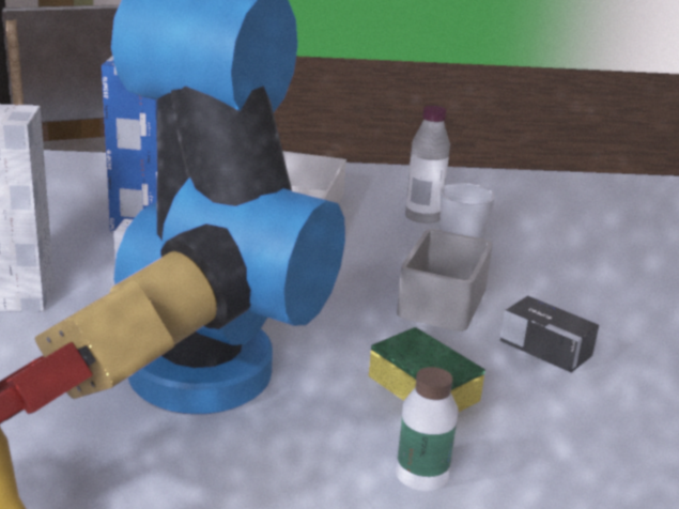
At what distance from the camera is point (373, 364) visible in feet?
3.188

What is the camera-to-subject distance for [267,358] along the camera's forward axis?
3.101 feet

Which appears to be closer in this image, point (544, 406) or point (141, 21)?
point (141, 21)

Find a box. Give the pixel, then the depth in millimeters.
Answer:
(549, 333), 1019 millimeters

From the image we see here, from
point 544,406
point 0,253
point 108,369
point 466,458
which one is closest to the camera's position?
point 108,369

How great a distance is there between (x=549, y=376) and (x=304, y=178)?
0.535 meters

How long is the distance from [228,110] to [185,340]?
23.7 centimetres

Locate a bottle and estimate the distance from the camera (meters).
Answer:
[427,431], 0.808 meters

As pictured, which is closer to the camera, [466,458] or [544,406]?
[466,458]

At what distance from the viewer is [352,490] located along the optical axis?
83.0cm

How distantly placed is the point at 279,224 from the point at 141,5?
8.58 inches

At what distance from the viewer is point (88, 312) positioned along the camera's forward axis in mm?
686

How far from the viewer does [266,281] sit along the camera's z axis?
2.520ft

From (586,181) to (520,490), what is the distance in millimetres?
771

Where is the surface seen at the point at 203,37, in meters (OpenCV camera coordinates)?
(-0.109, -0.173, 0.770)

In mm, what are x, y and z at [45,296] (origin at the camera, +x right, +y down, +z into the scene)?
(-327, 47, 1067)

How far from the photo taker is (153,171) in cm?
120.0

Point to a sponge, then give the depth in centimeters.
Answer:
[418,353], 96.0 centimeters

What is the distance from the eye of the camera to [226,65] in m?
0.766

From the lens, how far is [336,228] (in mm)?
826
